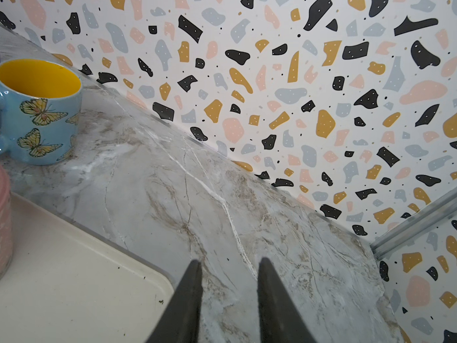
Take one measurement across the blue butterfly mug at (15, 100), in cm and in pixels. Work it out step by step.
Actual span ≈ 11.4 cm
Edges: (8, 151), (21, 59)
Apparent span = √((21 − 8)² + (151 − 59)²) = 93 px
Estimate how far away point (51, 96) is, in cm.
32.5
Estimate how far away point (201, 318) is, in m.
0.286
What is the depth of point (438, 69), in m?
0.405
